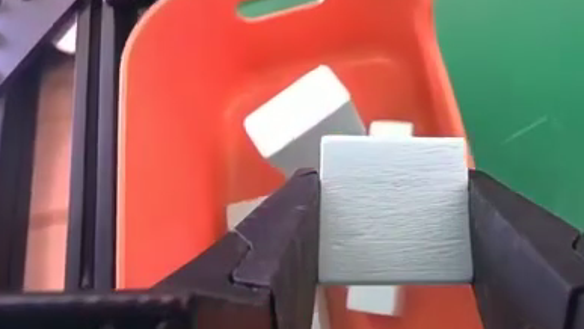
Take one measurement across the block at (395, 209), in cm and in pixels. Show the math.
True size ≈ 2.8 cm
Edges: (395, 138), (395, 282)
Size in pixels = 282 - 138 = 144 px
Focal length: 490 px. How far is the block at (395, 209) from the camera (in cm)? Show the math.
Distance = focal length · true size / size in pixels = 490 · 2.8 / 144 = 9.5 cm
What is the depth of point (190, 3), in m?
0.169
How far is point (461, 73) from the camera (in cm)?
20.2
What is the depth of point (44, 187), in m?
0.218
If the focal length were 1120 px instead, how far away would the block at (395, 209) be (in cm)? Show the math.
Distance = focal length · true size / size in pixels = 1120 · 2.8 / 144 = 21.8 cm
